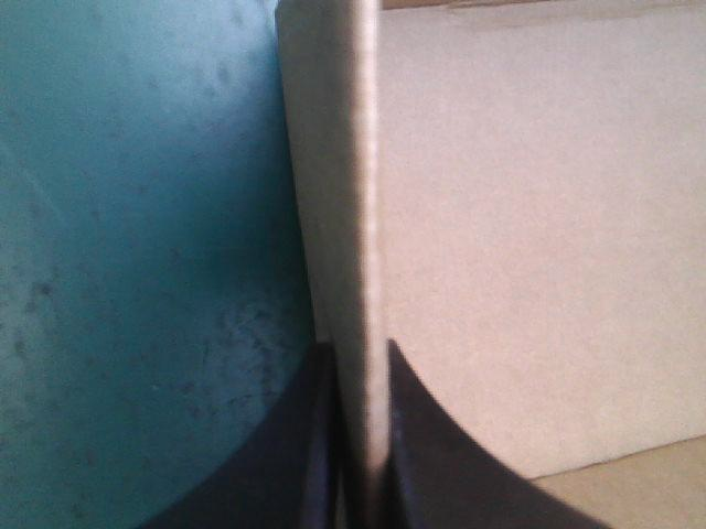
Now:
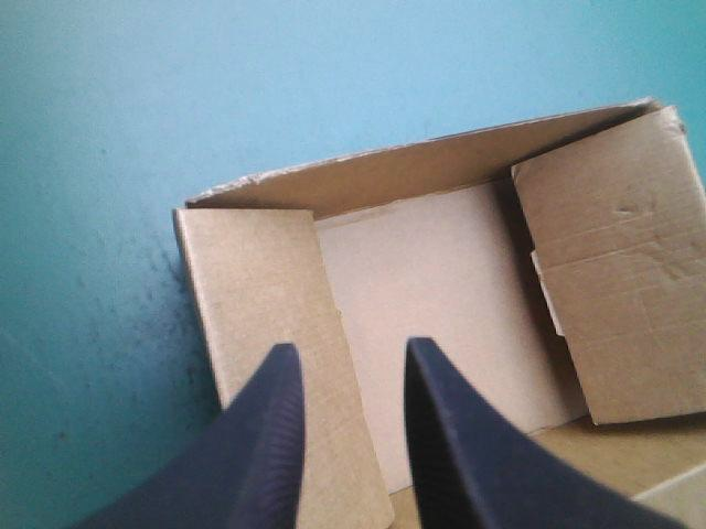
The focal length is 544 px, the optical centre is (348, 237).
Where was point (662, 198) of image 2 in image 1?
out of view
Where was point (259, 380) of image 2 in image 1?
on the gripper
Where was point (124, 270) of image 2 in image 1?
[179, 17]
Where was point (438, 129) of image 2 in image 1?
out of view
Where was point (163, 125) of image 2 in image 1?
out of view
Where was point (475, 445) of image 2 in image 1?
on the gripper
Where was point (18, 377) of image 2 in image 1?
out of view
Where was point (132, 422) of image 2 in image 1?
[170, 291]
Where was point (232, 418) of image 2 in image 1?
on the gripper
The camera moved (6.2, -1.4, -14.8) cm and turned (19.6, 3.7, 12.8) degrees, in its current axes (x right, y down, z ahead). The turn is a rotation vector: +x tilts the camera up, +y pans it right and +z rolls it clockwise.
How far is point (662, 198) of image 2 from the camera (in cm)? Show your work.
Match in image 1: out of view, so can't triangulate
Depth by eye: about 31.1 cm
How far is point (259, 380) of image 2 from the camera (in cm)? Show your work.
Match in image 1: it moves with the camera, so can't triangulate
Depth by eye: about 9.8 cm
